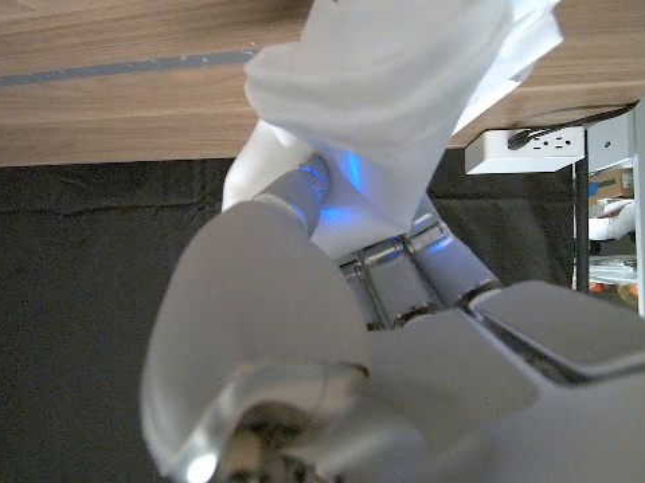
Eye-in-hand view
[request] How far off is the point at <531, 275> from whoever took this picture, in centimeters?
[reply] 64.6
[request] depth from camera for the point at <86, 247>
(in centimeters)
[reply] 69.5
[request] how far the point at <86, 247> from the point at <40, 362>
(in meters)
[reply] 0.340
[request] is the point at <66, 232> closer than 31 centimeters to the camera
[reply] no
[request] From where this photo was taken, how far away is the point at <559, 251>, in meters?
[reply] 0.648
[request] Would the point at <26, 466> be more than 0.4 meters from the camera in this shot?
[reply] yes
